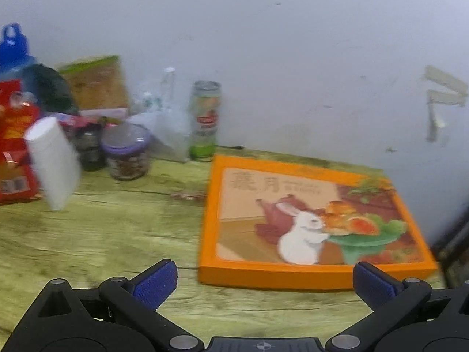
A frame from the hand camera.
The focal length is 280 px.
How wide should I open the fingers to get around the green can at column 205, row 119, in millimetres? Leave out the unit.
59
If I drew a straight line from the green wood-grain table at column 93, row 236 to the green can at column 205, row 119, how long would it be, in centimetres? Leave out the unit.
31.8
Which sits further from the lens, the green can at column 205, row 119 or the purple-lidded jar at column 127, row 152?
green can
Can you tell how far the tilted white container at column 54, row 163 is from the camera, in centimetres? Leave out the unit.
37.5
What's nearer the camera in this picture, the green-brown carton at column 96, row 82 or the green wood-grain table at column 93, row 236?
green wood-grain table
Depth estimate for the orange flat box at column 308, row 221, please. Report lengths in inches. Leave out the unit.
17.5
